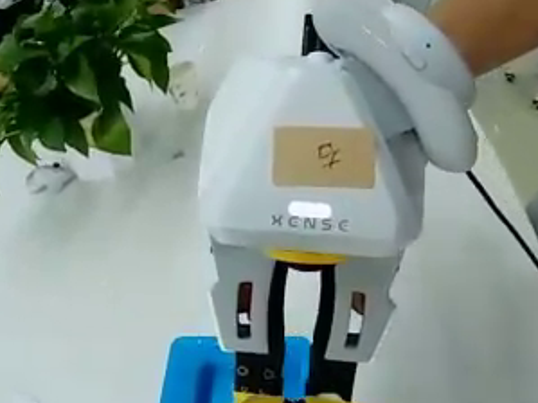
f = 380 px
Should the camera pan right to bring the potted plant @ (65, 99) to the centre of the shot?
no

Does reaching the potted plant @ (65, 99) with the camera take a longer move than reaching the tan sticker @ (310, 153)?
yes

If the image were flipped left-to-right, on which side of the potted plant @ (65, 99) would the tan sticker @ (310, 153) be, right or left?
left

